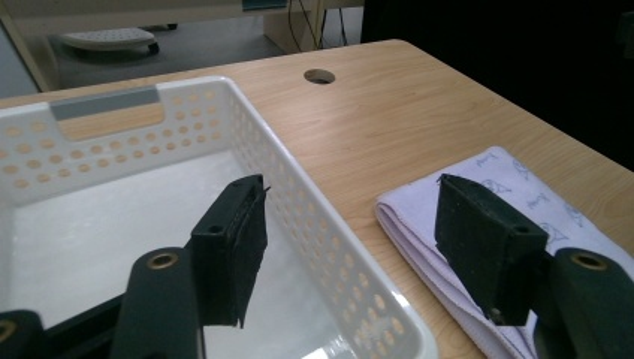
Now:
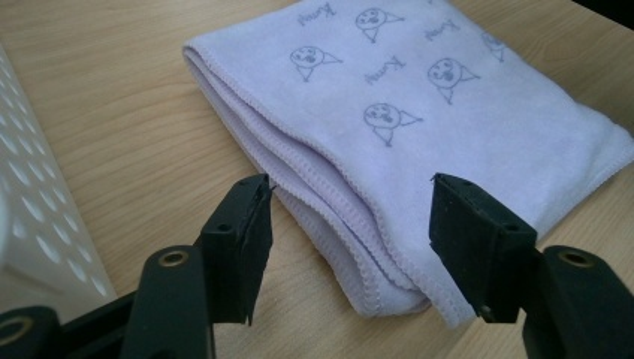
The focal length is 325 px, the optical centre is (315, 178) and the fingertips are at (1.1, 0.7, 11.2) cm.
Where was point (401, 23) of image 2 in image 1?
[509, 192]
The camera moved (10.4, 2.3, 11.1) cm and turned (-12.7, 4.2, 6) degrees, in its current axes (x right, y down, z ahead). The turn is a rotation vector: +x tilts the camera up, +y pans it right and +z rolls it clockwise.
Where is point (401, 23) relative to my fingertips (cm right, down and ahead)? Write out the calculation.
In image 1: (509, 192)
Lens distortion: small
Corrected for the turn = (509, 192) rotated by (12.7, -4.2, -6) degrees = (478, 101)
Parallax in y = 101 − 23 = 78 px
Pixels from centre = 101 − 178 = -77 px
Depth = (focal length × move down − pixels from centre × move ahead) / parallax = (325 × 2.3 − (-77) × 11.1) / 78 = (747.5 − (-854.7)) / 78 = 1602.2 / 78 = 20.5 cm
Right of the camera = (x − centre x) × depth / focal length = (401 − 315) × 20.5 / 325 = 5.4 cm
Down from the camera = (y − centre y) × depth / focal length = (23 − 178) × 20.5 / 325 = -9.8 cm
Offset = (right, down, depth) − fingertips = (5.4, -9.8, 20.5) − (1.1, 0.7, 11.2) = (4.3, -10.5, 9.3) cm
Is that point where the fingertips would close? no
